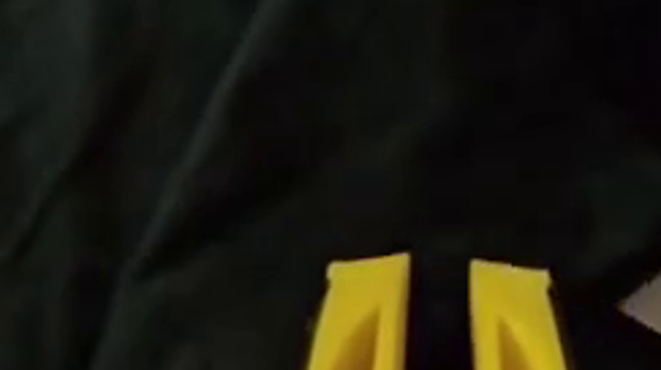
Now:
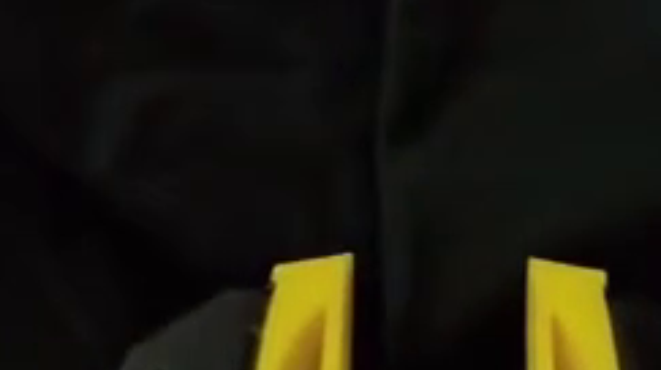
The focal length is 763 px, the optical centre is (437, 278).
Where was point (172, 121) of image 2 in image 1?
out of view
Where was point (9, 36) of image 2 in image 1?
out of view
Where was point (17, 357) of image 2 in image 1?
out of view
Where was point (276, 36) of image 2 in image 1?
out of view
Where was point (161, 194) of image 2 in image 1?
out of view
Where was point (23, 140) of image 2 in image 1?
out of view
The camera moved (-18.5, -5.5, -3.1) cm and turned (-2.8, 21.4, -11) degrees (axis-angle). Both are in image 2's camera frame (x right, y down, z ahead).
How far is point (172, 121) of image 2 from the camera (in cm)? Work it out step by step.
Match in image 1: out of view, so can't triangulate
Depth ≈ 18.0 cm
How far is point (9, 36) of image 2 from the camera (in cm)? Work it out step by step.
Match in image 1: out of view, so can't triangulate
Depth ≈ 16.1 cm
